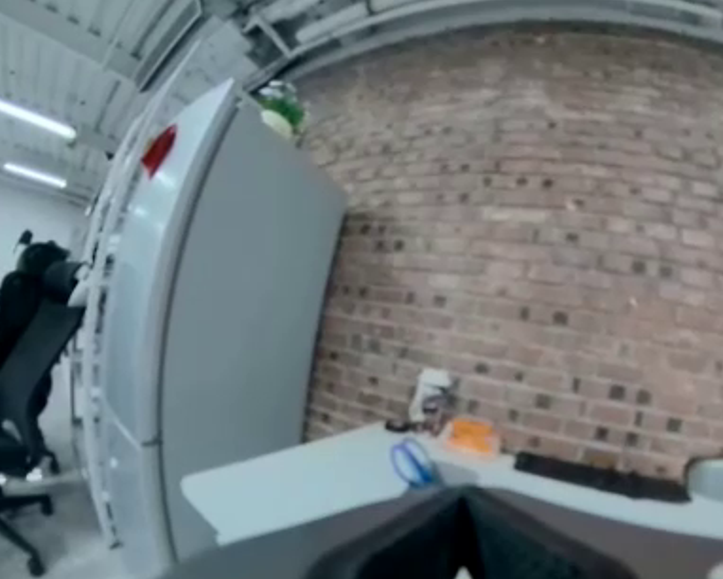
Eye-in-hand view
How far from the camera would you say pixel <474, 411> is? Measure in mm. Roughly is fine. Answer: 688 millimetres
How far from the camera would you say pixel <468, 156> is? Measure in mm. Roughly is fine. Answer: 902 millimetres
How far from the camera would you say pixel <570, 320> is? Measure in mm. Roughly is fine. Answer: 598 millimetres
